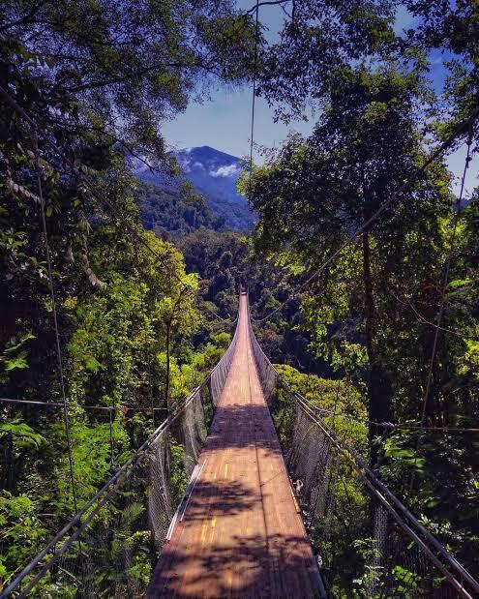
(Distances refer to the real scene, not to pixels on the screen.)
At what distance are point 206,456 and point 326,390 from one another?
8.49m

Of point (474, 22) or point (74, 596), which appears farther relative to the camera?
point (474, 22)

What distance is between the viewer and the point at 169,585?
3436mm

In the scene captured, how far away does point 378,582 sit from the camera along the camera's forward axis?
3.20 meters

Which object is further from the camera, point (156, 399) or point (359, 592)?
point (156, 399)

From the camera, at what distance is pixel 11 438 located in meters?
4.07

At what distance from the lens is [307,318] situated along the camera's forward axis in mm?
10648

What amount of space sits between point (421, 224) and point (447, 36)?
318 cm

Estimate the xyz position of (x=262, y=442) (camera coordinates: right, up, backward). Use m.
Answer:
(0.39, -2.40, -7.68)

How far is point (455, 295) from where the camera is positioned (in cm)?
424

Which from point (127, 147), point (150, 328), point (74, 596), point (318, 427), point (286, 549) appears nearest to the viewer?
point (74, 596)

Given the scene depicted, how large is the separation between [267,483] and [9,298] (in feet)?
12.1

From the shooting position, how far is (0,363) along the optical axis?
4.36m

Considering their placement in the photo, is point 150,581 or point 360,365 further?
point 360,365

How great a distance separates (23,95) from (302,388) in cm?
1247

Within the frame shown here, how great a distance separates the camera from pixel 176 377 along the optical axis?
17344 millimetres

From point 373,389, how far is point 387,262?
2.39m

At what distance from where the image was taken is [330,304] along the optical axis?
10.3 meters

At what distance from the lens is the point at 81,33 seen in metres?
5.49

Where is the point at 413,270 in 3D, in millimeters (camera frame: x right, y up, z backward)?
(3133, 522, -8227)

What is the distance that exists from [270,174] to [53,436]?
6641 millimetres

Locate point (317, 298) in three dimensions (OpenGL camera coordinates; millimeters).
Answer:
(1728, 21, -10086)

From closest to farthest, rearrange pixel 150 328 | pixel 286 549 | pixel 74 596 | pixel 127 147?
pixel 74 596 < pixel 286 549 < pixel 127 147 < pixel 150 328
